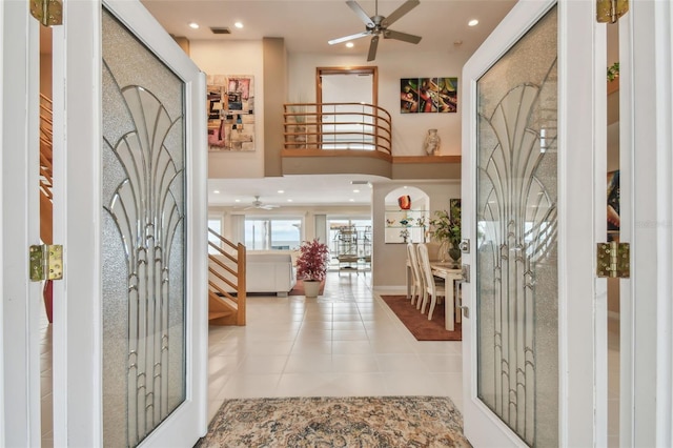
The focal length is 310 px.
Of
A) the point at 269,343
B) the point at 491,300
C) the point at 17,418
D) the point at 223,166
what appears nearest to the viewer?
the point at 17,418

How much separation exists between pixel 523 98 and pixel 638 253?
77 cm

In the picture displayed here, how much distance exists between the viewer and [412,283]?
525cm

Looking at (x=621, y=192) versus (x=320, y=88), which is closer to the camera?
(x=621, y=192)

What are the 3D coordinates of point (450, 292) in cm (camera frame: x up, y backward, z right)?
(-78, -351, 129)

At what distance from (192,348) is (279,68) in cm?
553

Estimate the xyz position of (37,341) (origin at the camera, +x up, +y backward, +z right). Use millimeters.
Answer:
(-327, -868, -835)

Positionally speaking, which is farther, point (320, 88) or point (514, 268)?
point (320, 88)

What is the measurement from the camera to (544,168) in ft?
3.95

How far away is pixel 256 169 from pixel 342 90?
8.76ft

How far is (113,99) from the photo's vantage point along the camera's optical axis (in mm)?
1153

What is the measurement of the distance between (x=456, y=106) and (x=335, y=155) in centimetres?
301

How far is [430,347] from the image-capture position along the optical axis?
302cm

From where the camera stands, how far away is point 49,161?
239 centimetres

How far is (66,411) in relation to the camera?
3.02 ft

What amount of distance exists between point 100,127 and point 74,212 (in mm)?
295

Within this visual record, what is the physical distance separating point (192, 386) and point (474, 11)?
622cm

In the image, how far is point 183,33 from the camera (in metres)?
5.61

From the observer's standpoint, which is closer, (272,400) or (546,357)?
(546,357)

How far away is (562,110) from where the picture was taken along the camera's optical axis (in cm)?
104

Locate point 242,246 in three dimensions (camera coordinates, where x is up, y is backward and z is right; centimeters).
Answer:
(-28, -390, -118)

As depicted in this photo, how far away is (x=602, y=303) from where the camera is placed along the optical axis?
96 cm

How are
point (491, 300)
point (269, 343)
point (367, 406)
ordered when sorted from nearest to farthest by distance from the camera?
point (491, 300) → point (367, 406) → point (269, 343)
